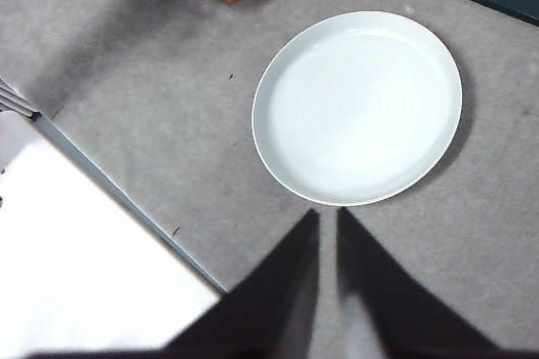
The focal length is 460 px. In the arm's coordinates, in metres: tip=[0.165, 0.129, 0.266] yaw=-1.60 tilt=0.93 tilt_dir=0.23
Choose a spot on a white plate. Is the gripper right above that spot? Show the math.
White plate: at (357, 104)
Spot straight below the gripper: (437, 318)
Gap right in the image ≈ -0.049 m
Gap up in the image ≈ 0.175 m
Image right, in the arm's axes = (cos(yaw), sin(yaw)) = (cos(-1.60), sin(-1.60)) = (-0.029, -1.000)
Image up, in the arm's axes = (-sin(yaw), cos(yaw)) = (1.000, -0.029)
Move = gap right × image right + gap up × image up = -0.049 × (-0.029, -1.000) + 0.175 × (1.000, -0.029) = (0.176, 0.044) m
Goal = tip + move = (0.165, 0.129) + (0.176, 0.044) = (0.341, 0.173) m
Distance to move = √(0.176² + 0.044²) = 0.181 m
Lined up (within 0.02 m)? 0.181 ≥ 0.02, so no
